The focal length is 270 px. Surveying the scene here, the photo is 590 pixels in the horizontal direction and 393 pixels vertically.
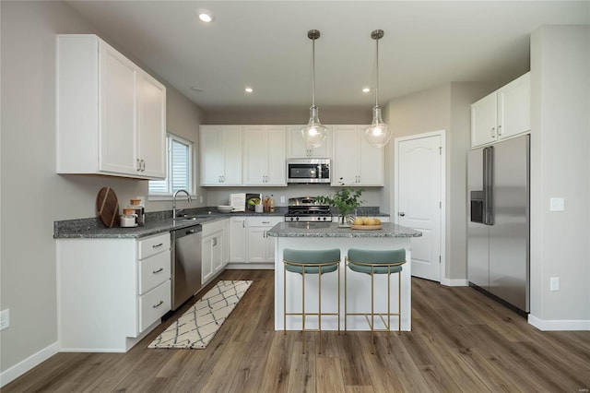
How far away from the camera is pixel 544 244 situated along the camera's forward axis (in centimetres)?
247

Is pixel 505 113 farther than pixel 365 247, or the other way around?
pixel 505 113

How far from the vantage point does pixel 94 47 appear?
208 cm

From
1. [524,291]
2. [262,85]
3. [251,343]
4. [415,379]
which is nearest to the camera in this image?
[415,379]

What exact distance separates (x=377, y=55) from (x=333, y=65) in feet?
1.68

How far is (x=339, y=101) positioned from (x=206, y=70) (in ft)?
7.04

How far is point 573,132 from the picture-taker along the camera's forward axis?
246 cm

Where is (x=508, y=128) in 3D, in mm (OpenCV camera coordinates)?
(2275, -722, 2916)

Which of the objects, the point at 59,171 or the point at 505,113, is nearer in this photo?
the point at 59,171

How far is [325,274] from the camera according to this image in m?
2.52

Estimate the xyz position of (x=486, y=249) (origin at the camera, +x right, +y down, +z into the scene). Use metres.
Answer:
(2.26, 0.63, 3.23)

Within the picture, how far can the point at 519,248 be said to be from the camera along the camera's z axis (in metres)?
2.72

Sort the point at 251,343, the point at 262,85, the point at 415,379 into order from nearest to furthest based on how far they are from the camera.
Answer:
the point at 415,379 → the point at 251,343 → the point at 262,85

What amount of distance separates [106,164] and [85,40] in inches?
37.5

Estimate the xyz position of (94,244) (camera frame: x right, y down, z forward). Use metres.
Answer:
(-1.54, 0.37, 2.11)

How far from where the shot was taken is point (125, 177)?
261 cm

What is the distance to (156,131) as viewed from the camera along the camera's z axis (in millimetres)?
2846

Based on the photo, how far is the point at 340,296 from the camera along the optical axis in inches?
99.0

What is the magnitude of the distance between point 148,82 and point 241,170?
2.24 meters

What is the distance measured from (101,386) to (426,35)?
3818 mm

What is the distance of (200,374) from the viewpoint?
187 centimetres

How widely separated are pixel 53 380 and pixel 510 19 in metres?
4.47
